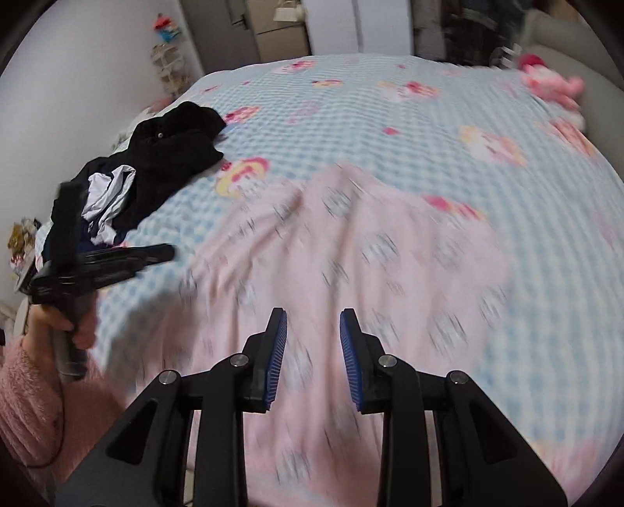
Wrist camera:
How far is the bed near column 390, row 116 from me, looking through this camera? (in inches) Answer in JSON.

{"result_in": 17.9}

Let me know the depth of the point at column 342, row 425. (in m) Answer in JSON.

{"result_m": 0.157}

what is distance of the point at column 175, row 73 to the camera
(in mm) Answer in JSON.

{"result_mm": 1711}

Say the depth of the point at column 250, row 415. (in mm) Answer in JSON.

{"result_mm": 172}

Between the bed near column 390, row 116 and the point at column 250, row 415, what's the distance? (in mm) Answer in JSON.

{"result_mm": 582}

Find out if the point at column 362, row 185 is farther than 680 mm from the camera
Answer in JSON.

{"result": false}

